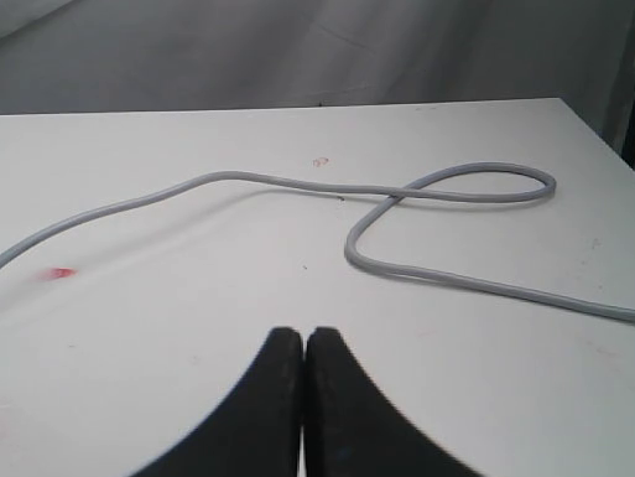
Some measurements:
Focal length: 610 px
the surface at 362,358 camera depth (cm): 35.3
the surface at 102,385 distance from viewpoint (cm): 33.5
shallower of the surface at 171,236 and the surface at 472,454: surface at 472,454
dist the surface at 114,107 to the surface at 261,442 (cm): 90.4
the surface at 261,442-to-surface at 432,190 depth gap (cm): 43.4
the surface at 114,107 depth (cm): 90.0
